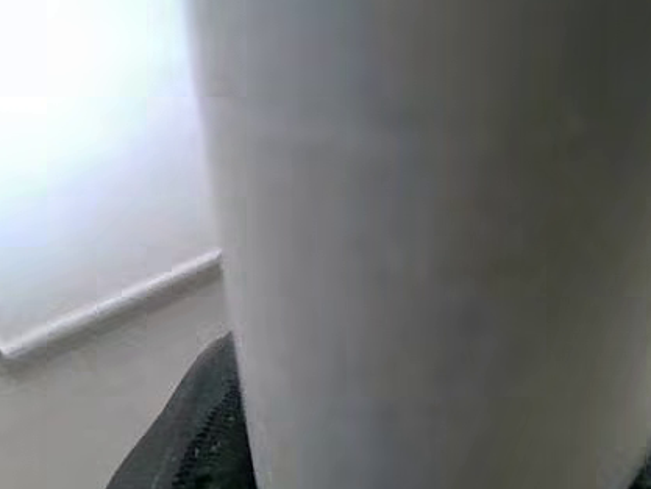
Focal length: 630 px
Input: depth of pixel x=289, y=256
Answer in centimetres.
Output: 5.2 cm.
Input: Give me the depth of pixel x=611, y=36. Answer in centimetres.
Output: 4.0 cm.
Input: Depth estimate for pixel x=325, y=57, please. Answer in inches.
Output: 1.7 in.
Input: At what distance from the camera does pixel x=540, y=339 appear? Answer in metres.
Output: 0.050 m.
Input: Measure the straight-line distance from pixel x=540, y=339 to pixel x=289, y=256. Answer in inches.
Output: 0.8 in.
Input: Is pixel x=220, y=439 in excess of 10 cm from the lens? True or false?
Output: False.
